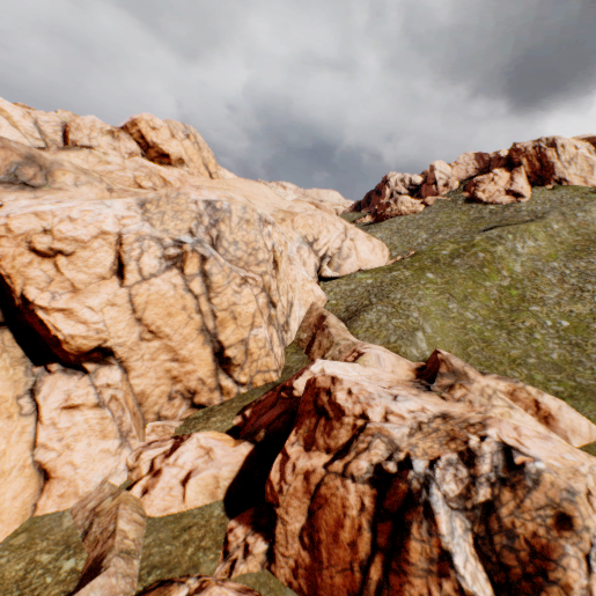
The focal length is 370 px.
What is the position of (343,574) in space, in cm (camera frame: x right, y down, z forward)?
(167, 1002, 1312)

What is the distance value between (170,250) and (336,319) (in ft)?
55.7

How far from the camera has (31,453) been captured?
801 inches

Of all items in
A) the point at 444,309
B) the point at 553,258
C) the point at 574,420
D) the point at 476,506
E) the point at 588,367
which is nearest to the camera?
the point at 476,506

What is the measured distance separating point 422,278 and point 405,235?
102 ft

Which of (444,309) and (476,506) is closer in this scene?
(476,506)

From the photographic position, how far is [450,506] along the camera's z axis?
12327 millimetres

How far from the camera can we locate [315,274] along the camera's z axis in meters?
43.5

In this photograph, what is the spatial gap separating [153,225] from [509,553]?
2523cm

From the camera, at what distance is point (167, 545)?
659 inches

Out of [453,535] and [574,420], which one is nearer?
[453,535]

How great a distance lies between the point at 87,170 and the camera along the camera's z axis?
33474 mm

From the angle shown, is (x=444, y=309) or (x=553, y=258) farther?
(x=553, y=258)

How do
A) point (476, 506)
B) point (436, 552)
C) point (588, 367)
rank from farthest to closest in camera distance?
point (588, 367) > point (476, 506) > point (436, 552)

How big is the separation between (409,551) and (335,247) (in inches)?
1469

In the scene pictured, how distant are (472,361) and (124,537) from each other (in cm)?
2743

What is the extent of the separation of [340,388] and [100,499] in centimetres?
1324

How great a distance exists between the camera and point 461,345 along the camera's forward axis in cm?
3268

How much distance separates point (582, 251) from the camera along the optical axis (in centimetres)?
4950

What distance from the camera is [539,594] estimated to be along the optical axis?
10181mm

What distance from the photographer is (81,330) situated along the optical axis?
21.6 m

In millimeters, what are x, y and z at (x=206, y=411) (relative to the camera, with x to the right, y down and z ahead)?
(-6453, 8177, 27034)

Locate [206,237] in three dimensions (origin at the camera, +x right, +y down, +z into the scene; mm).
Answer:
(-6277, -4169, 26558)
